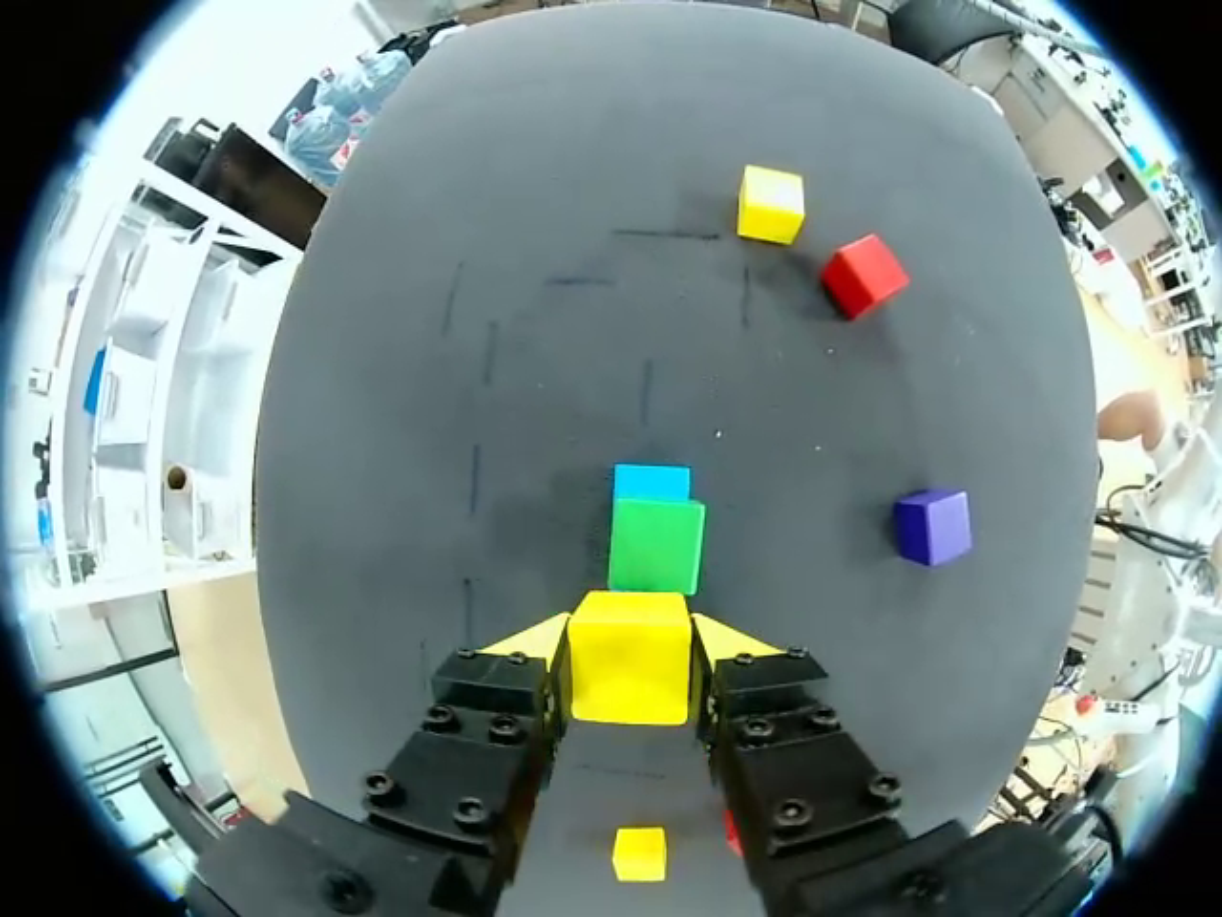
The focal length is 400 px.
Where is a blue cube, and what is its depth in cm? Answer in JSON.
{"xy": [650, 484], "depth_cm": 15.9}
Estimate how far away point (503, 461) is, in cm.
19.6
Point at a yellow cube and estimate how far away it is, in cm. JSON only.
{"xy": [631, 656], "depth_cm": 9.7}
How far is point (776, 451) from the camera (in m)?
0.18
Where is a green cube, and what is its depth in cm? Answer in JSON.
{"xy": [659, 545], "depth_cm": 12.9}
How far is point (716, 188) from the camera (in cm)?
19.0
